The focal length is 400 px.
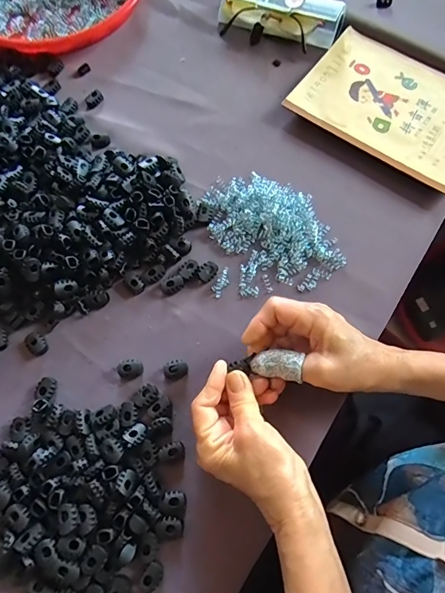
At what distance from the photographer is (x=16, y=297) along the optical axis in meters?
0.394

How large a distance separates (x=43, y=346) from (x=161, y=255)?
0.140m

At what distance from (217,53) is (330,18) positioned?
0.139m

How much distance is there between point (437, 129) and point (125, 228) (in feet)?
1.162

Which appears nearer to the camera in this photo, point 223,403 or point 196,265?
point 223,403

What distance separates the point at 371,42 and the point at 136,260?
382 mm

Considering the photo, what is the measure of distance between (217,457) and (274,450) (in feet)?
0.138

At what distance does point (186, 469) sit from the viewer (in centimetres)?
34.9

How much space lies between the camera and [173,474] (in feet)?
1.137

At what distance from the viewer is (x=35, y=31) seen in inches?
20.42

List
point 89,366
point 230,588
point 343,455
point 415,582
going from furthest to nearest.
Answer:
point 343,455
point 89,366
point 230,588
point 415,582

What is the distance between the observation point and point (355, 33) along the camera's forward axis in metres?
0.470

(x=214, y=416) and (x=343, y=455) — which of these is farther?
(x=343, y=455)

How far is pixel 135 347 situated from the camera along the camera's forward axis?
15.25 inches

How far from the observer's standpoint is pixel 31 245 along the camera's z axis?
387mm

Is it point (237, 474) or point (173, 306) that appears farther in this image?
point (173, 306)

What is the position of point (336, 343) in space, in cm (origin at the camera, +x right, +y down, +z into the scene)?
(8.9, 3.6, 30.8)

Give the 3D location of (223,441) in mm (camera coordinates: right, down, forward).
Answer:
(1, 109, 304)

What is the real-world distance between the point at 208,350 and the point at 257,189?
0.173 metres

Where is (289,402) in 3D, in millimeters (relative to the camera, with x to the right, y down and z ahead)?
(58, 92, 346)

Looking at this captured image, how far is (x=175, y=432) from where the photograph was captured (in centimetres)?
35.8

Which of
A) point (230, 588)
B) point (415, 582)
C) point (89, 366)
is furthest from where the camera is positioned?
point (89, 366)

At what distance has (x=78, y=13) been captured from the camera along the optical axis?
0.523 meters
